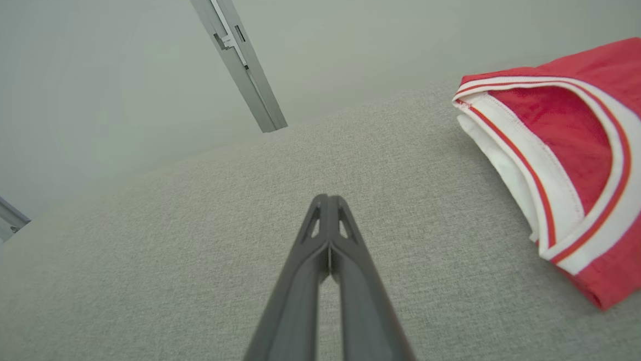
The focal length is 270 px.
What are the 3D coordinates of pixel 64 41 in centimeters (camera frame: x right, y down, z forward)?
(-60.4, -32.8, 60.5)

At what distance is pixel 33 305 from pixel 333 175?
1.277ft

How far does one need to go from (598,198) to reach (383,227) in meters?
0.126

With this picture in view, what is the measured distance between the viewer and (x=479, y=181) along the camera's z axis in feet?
0.708

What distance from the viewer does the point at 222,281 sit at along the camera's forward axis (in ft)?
0.733

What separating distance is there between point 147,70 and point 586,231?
2.694 feet

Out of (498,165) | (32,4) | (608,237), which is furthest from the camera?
(32,4)

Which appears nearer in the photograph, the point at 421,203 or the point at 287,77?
the point at 421,203

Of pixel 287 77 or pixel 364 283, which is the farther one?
pixel 287 77

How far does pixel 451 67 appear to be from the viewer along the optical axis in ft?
2.136

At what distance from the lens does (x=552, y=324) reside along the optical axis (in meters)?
0.135

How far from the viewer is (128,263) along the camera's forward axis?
291 millimetres

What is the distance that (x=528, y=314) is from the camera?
142 mm

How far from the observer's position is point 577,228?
14.0 cm

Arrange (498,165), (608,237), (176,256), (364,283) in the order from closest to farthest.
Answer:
1. (364,283)
2. (608,237)
3. (498,165)
4. (176,256)

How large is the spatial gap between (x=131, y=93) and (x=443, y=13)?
0.778m

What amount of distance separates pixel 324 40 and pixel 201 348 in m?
0.625

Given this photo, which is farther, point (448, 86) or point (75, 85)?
point (75, 85)

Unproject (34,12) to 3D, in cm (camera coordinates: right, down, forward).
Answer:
(-65.0, -38.0, 56.7)

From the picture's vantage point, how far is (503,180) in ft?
0.626

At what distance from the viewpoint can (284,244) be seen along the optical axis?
231mm

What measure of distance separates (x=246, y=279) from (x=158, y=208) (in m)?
0.227

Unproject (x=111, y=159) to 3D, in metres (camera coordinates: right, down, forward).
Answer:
(-0.627, -0.062, 0.795)
